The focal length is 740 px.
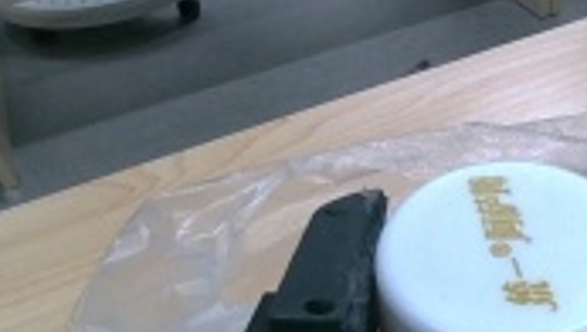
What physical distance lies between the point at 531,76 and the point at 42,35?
1.732 metres

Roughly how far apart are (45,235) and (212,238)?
0.536ft

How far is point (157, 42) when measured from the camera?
183.0 cm

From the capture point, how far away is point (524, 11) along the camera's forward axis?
1.672m

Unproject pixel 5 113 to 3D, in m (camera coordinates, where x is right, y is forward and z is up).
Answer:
(-0.585, 1.678, 0.105)

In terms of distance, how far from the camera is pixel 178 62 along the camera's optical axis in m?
1.738

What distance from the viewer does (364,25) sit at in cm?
173.4

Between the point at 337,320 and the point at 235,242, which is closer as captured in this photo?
the point at 337,320

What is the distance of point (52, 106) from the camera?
1.676 m

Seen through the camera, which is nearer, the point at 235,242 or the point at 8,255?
the point at 235,242

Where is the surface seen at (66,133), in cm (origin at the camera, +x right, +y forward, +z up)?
(-44.0, 158.2, 6.1)

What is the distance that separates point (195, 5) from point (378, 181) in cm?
171.3

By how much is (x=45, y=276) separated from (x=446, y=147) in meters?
0.193

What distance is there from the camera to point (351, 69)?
1.594 meters

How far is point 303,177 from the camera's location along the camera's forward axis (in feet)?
0.777

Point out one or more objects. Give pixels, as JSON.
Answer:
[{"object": "white cap", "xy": [514, 296]}]

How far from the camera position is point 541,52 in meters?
0.416

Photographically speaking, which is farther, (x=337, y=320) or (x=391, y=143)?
(x=391, y=143)
